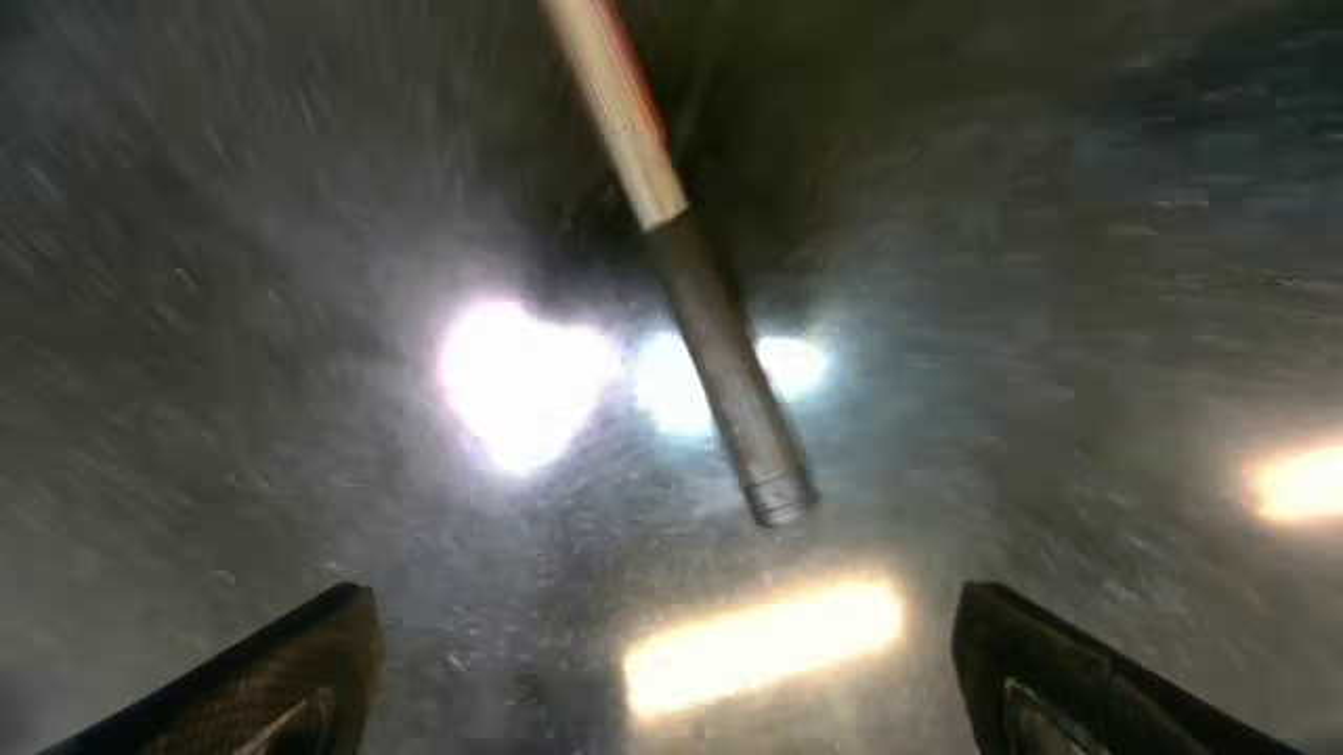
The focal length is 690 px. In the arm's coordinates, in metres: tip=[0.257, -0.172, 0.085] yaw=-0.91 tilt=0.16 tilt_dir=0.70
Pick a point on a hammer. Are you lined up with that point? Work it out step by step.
Hammer: at (710, 378)
Where the gripper would land: (675, 404)
Offset right in the picture ≈ 0.008 m
Offset up in the picture ≈ 0.007 m
Picture right, in the arm's axes = (cos(yaw), sin(yaw)) = (cos(-0.91), sin(-0.91)) = (0.614, -0.790)
Picture up, in the arm's axes = (-sin(yaw), cos(yaw)) = (0.790, 0.614)
Move = offset right × picture right + offset up × picture up = 0.008 × (0.614, -0.790) + 0.007 × (0.790, 0.614) = (0.010, -0.002) m
Goal = tip + move = (0.257, -0.172) + (0.010, -0.002) = (0.267, -0.174) m
Length of the move = √(0.010² + (-0.002)²) = 0.010 m
Lined up (within 0.02 m)? 0.010 < 0.02, so yes
